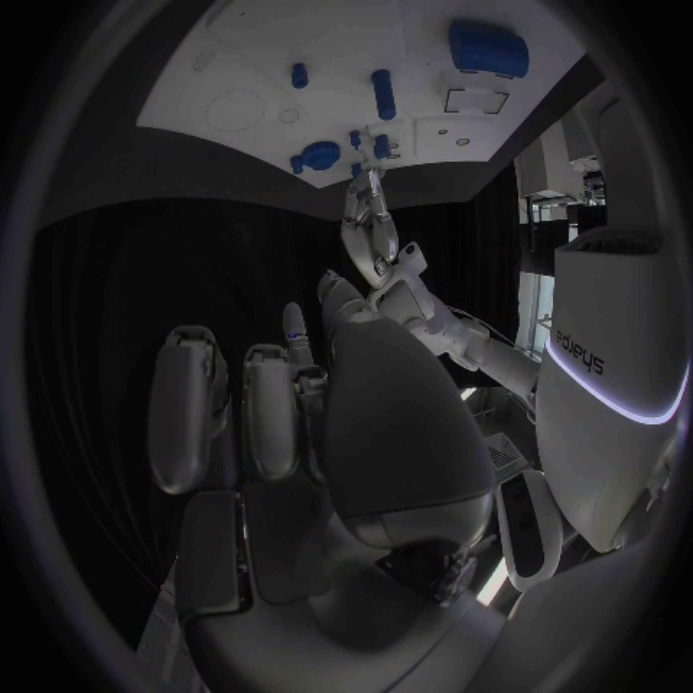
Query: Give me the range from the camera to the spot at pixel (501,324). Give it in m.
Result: 1.223 metres.
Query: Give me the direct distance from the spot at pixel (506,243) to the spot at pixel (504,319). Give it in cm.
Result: 47.3 centimetres.
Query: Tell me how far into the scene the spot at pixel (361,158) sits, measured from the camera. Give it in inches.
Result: 11.5 inches.
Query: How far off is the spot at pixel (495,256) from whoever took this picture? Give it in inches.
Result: 43.5 inches.
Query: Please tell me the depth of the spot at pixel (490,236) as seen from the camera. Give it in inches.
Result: 42.4 inches.
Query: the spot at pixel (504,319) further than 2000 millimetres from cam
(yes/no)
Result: No.
